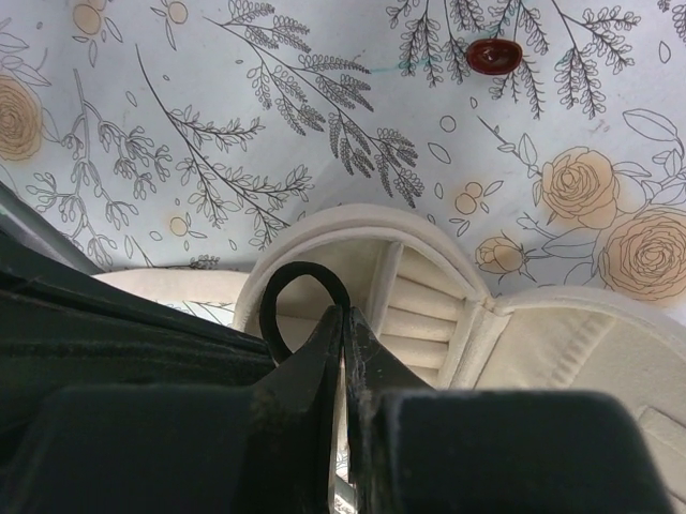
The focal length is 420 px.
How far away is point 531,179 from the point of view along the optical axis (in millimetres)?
162

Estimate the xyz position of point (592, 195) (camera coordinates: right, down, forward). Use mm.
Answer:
(94, -26, 160)

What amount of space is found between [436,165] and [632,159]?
2.81 inches

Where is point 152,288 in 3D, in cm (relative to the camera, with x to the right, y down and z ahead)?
(-9.7, 1.3, 20.9)

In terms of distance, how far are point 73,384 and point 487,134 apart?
6.01 inches

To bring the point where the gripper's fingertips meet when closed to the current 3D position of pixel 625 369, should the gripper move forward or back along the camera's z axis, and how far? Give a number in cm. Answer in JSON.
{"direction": "back", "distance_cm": 2.0}

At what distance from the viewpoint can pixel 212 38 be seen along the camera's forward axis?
169 mm

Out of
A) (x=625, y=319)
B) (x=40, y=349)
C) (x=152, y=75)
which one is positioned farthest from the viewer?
(x=152, y=75)

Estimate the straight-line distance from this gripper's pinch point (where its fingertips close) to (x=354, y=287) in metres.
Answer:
0.013

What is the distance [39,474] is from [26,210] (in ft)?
0.764

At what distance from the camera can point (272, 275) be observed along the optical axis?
5.80 inches

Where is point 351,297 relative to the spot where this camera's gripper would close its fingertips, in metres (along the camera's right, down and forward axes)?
(0.002, -0.005, 0.011)

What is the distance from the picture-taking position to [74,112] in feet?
0.622

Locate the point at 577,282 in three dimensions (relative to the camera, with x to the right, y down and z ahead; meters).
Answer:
(0.094, 0.008, 0.171)

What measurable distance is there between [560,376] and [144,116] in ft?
0.646

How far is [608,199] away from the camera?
0.523ft

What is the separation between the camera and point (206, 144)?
0.598 feet

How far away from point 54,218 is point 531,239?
22.6cm

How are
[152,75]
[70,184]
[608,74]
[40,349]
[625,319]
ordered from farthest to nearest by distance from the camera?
1. [70,184]
2. [152,75]
3. [608,74]
4. [625,319]
5. [40,349]

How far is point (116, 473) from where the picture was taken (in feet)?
0.098

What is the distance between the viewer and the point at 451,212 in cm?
17.2

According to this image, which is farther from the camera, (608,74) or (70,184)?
(70,184)

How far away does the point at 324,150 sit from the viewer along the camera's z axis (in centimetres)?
17.4

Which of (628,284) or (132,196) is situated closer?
(628,284)

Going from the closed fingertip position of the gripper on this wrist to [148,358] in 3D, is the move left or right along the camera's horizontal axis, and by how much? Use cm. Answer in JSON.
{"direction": "left", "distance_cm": 4.4}

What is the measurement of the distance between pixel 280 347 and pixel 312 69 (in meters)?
0.108

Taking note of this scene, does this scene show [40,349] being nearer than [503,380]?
Yes
